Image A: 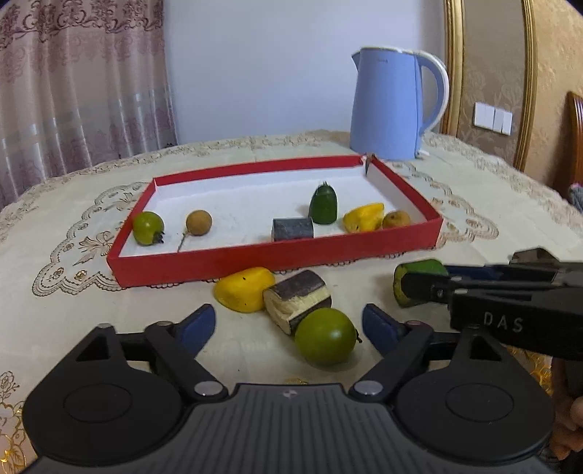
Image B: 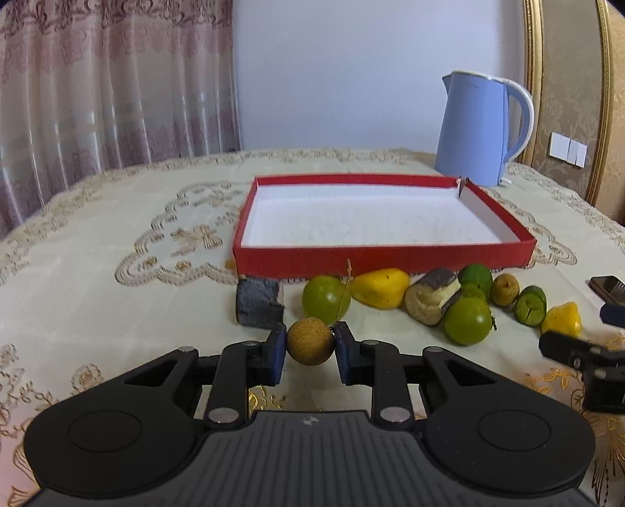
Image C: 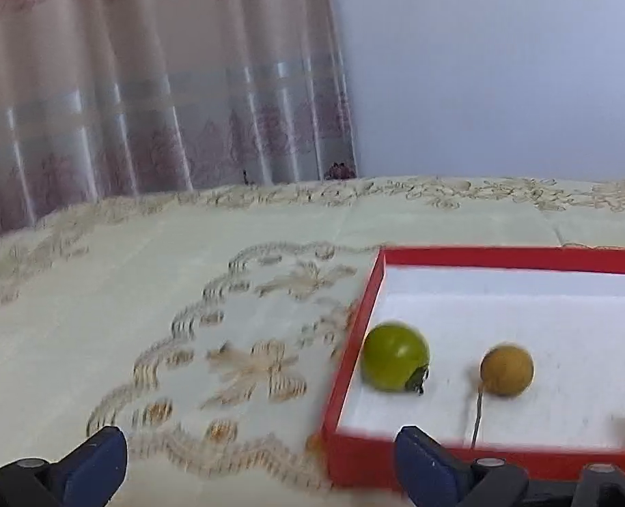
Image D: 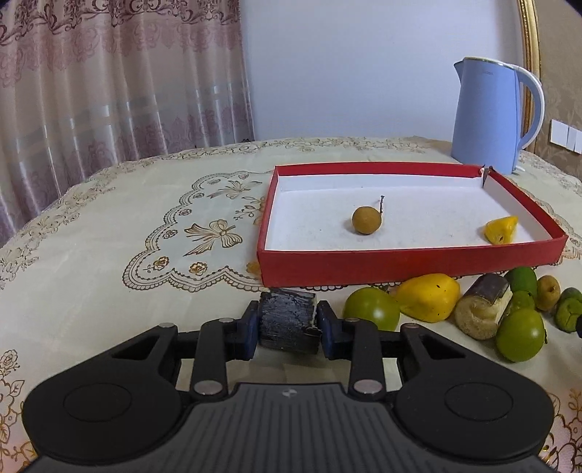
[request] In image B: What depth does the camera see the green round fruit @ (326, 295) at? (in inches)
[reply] 7.8
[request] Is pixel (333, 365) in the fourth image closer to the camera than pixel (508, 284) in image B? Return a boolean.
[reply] true
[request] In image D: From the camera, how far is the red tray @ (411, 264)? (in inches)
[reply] 7.2
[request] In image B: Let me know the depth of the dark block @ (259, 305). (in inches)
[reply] 7.5
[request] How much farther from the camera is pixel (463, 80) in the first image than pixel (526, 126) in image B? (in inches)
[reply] 11.4
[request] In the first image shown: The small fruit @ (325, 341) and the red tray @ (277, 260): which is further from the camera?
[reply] red tray
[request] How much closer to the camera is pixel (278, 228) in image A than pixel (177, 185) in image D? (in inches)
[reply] 7.8
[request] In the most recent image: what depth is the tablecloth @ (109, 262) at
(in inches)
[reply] 9.7
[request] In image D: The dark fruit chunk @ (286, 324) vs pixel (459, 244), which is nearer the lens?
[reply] dark fruit chunk @ (286, 324)
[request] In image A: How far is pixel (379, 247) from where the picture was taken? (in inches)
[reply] 9.3
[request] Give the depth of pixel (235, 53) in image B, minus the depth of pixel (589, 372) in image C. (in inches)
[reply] 33.5
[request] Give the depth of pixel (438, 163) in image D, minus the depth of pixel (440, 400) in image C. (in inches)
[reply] 3.2
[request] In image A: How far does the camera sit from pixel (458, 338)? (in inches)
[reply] 3.1
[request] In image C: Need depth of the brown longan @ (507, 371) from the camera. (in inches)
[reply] 9.2
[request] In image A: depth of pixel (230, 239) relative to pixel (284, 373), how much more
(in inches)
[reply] 4.7
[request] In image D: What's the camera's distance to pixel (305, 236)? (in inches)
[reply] 10.2
